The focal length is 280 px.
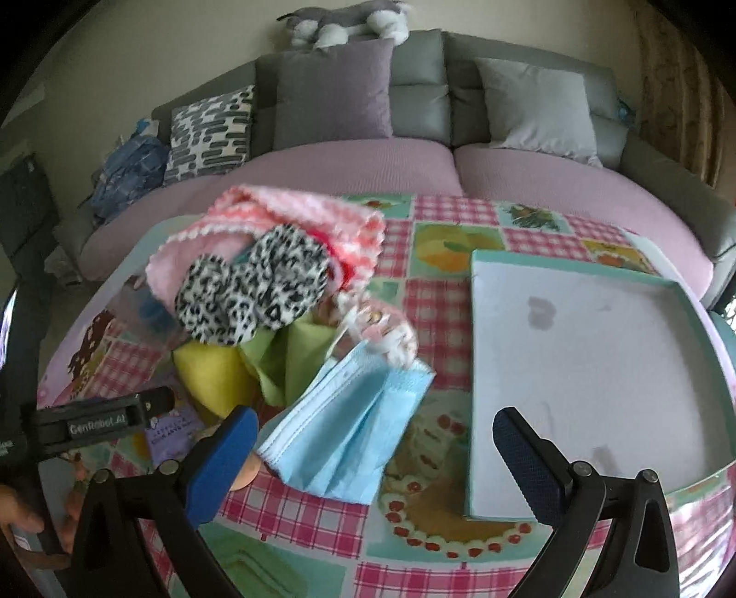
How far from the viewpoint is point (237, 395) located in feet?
0.560

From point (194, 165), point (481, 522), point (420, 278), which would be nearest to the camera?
point (481, 522)

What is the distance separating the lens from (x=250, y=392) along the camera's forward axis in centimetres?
18.0

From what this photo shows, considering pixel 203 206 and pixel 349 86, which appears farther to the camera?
pixel 349 86

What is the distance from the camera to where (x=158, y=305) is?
237 mm

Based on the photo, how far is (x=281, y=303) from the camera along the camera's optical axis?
149 mm

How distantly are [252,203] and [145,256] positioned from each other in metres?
0.411

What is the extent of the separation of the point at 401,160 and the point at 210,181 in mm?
690

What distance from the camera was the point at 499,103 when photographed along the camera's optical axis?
60.1cm

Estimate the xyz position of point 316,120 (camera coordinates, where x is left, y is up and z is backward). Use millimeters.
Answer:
(178, 649, -712)

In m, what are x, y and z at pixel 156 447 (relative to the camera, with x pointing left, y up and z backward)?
(0.163, -0.092, -0.151)

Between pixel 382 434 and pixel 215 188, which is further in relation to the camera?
pixel 215 188

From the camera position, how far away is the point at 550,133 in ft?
1.871

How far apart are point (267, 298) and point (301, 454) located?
0.283ft

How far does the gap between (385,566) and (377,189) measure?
0.514 m

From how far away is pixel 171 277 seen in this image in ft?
0.575

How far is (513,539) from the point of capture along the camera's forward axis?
4.62 inches
